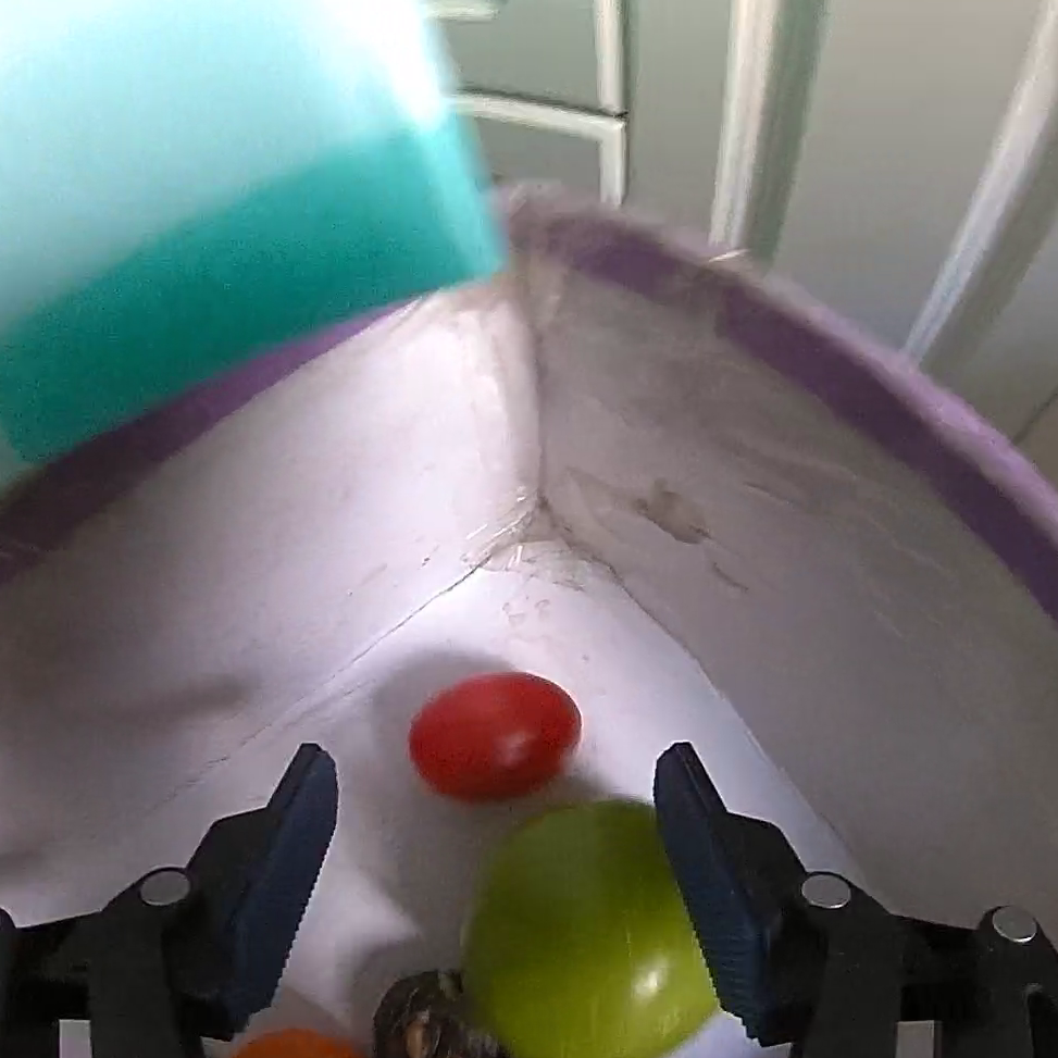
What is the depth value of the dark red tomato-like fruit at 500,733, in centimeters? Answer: Approx. 16.0 cm
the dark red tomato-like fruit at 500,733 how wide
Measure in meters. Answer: Approx. 0.043 m
